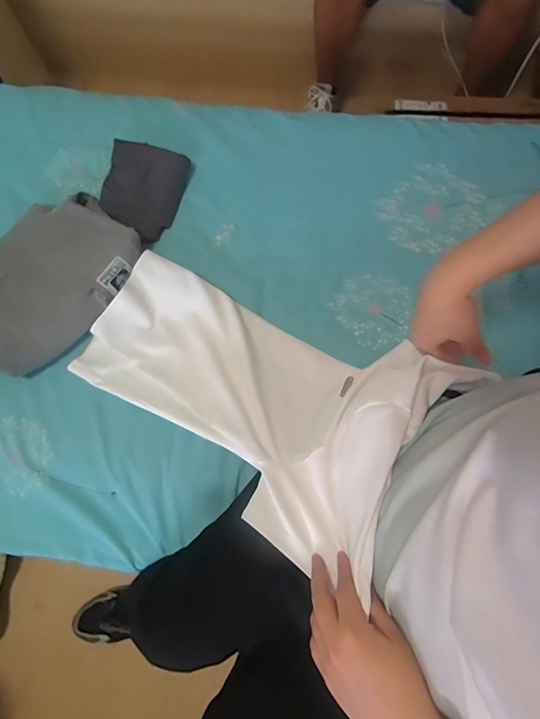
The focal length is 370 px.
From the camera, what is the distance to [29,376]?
0.69 m

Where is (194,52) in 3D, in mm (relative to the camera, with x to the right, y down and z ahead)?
(-307, -1244, 1502)

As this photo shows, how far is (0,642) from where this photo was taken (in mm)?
913

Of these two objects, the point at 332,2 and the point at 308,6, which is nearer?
the point at 332,2

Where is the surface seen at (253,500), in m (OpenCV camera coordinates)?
(-0.022, 0.186, 0.489)

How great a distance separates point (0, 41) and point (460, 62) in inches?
72.59

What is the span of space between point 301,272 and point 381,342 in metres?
0.22

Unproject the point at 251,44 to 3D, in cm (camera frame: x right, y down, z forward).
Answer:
(-7.3, -123.8, 145.4)

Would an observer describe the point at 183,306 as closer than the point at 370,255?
Yes

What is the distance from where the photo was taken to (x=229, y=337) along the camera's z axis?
670mm

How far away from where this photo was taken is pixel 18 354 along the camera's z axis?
0.66m

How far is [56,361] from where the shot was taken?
2.269 ft

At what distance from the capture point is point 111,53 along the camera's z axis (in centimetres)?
151.6

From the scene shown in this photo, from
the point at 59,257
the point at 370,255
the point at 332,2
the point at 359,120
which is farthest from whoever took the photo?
the point at 332,2

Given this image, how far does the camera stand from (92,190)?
0.85m

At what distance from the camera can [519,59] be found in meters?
1.26

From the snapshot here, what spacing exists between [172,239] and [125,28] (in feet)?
4.10

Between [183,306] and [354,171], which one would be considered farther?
[354,171]

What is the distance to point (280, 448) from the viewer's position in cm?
54.0

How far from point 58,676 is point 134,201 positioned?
3.747 feet

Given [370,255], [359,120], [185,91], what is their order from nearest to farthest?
[370,255]
[359,120]
[185,91]

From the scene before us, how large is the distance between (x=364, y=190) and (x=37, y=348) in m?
0.74

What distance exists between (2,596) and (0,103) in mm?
1209
